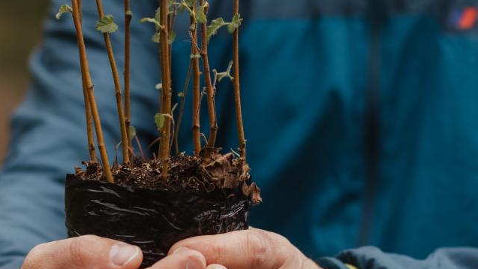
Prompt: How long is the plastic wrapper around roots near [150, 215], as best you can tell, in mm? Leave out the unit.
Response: 110

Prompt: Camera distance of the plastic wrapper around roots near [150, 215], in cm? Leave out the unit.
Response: 75.0

